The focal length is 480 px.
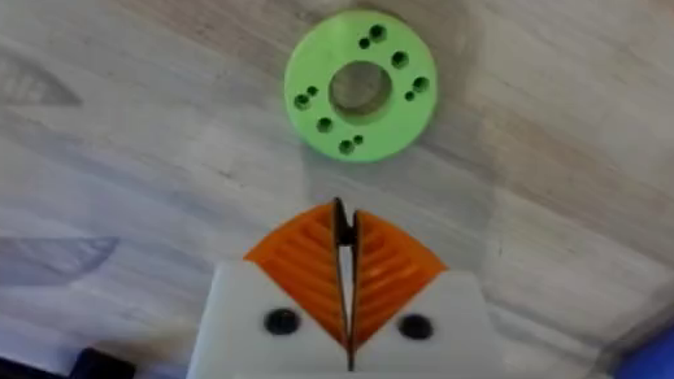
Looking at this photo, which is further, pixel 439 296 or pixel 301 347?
pixel 439 296

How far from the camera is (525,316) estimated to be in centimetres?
37.7

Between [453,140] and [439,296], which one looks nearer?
[439,296]

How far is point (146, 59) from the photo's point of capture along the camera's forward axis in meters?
0.278

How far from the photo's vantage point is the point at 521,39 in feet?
0.910

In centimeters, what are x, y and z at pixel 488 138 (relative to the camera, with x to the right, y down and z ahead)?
(9.8, -3.3, 30.6)

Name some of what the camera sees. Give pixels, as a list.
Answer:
- thin dark screw (339, 220)

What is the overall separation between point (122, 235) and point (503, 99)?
271mm

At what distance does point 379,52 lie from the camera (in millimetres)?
259

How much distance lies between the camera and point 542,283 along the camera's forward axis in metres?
0.362

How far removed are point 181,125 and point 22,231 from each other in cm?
14.3

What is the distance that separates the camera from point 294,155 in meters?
0.308

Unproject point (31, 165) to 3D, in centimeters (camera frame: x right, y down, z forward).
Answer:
(-19.7, -1.5, 30.8)

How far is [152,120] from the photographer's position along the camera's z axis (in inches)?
11.63

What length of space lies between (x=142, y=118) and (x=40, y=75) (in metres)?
0.060

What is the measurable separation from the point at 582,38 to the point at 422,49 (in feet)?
0.327

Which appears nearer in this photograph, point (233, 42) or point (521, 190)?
point (233, 42)

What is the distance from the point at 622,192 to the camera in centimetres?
32.6
